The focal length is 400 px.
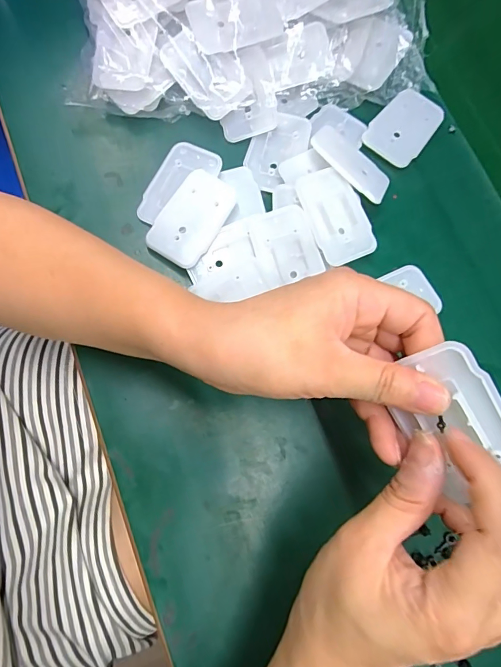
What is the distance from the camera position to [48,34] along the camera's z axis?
13.42 inches

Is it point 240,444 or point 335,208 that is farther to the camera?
point 335,208

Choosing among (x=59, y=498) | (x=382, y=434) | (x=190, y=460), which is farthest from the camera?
(x=59, y=498)

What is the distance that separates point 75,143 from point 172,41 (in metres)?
0.11

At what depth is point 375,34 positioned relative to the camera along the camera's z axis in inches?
13.56

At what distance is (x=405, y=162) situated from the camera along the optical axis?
332mm

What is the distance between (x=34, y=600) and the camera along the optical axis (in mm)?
307

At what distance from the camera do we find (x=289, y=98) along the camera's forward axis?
12.89 inches

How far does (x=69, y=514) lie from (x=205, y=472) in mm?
157

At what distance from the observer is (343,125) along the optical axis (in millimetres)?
334

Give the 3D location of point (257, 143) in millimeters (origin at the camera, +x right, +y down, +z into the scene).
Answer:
(5, -150, 320)

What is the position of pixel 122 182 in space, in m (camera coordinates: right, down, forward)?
(-0.099, -0.116, 0.306)

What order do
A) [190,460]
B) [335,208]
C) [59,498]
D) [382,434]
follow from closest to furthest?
1. [382,434]
2. [190,460]
3. [335,208]
4. [59,498]

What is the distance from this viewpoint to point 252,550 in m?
0.25

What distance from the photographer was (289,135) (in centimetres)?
32.3

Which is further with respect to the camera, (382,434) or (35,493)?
(35,493)

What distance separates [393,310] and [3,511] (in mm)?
348

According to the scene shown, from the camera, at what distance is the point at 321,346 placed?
16.8 centimetres

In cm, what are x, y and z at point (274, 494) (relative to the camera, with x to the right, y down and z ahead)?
(1.5, 10.6, 26.4)

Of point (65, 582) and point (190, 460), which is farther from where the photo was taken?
point (65, 582)

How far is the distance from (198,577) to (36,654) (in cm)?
18.1

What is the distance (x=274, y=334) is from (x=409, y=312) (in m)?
0.06

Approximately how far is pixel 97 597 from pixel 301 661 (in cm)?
20.3
